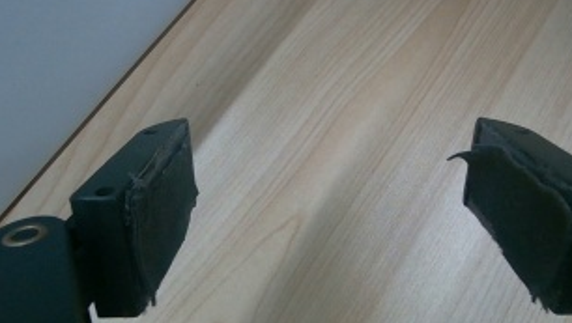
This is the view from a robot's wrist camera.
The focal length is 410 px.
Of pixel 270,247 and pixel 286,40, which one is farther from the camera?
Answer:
Pixel 286,40 is the farther one.
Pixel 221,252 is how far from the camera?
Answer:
I'd say 15.6 cm.
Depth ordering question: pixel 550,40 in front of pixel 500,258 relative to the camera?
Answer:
no
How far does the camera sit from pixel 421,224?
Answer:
Depth: 15.8 cm.
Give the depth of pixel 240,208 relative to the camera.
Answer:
Approximately 16.1 cm.
